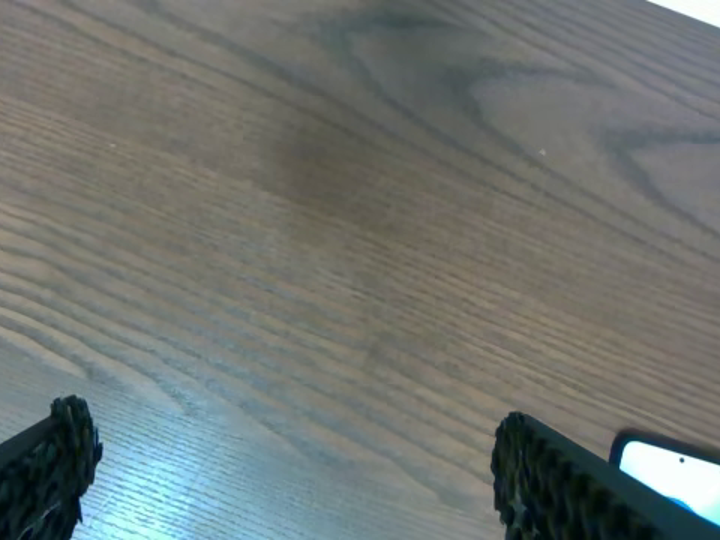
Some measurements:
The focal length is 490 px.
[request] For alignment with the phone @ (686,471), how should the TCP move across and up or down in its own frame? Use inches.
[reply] Right 9.2 inches, then down 6.3 inches
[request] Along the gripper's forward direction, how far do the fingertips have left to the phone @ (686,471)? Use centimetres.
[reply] 13.5 centimetres
